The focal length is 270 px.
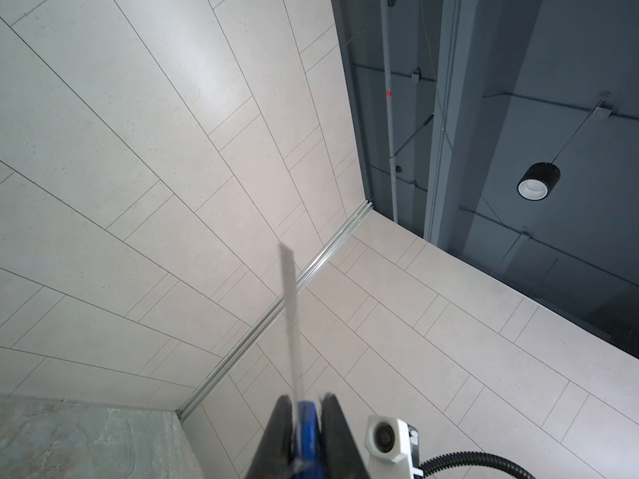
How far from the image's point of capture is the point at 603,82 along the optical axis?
1798 millimetres

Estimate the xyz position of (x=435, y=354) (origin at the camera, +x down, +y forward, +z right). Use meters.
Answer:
(0.299, 0.739, 0.317)

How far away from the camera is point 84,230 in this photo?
1.465 ft

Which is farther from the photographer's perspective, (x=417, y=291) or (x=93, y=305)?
(x=417, y=291)

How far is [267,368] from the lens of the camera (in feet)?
2.78

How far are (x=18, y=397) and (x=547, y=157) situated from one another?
3.13m

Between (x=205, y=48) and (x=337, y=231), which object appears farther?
(x=337, y=231)

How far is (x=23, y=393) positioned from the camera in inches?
18.94

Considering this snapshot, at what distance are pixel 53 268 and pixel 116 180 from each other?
0.18 meters

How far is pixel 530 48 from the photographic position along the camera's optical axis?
6.380 feet

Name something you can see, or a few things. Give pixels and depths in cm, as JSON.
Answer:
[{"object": "blue utility knife", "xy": [307, 427], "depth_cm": 7.7}]

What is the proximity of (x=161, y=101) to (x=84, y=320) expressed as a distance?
43.1 cm

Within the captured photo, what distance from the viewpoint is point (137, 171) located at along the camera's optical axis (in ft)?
1.51

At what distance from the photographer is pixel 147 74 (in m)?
0.41

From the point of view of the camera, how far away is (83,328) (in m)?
0.52

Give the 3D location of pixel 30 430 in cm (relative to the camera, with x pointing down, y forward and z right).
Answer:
(31.7, 43.0, -51.7)

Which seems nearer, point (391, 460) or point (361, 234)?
point (391, 460)

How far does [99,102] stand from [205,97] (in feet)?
0.52
